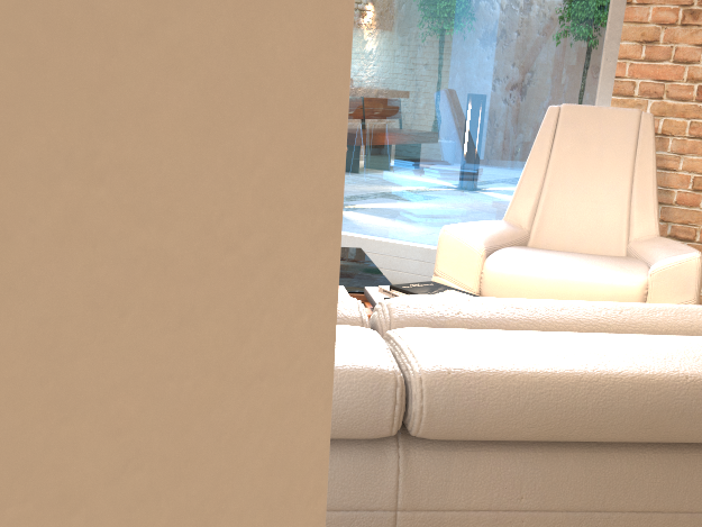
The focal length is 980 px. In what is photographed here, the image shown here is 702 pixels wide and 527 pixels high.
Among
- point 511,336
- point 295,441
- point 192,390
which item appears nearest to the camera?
point 192,390

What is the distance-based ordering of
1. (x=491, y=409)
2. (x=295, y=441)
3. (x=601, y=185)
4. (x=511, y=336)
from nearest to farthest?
(x=295, y=441)
(x=491, y=409)
(x=511, y=336)
(x=601, y=185)

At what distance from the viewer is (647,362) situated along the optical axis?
1.21 m

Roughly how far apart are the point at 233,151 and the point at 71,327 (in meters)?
0.15

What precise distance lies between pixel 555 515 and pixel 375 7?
4.53 m

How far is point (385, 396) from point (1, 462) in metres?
0.69

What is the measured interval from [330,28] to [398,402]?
0.56 metres

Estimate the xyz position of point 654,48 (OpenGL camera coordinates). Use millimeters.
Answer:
(1332, 914, -4604)

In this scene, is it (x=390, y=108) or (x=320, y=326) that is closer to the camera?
(x=320, y=326)

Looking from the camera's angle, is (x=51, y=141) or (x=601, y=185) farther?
(x=601, y=185)

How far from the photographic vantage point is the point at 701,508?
1.21m

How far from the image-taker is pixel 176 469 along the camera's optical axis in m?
0.58

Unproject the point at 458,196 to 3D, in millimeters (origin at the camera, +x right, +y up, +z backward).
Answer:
(561, 336, -5288)

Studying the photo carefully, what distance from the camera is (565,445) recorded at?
120cm

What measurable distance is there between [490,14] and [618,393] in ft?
13.7

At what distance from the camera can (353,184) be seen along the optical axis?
5622 millimetres

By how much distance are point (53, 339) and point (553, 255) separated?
362cm

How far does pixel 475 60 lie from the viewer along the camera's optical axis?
517 cm

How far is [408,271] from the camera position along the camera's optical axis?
542 cm

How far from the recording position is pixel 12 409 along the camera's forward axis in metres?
0.47

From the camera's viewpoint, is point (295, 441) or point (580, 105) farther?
point (580, 105)

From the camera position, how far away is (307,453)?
2.29ft

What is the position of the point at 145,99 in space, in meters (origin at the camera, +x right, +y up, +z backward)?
(-0.10, 0.08, -0.52)
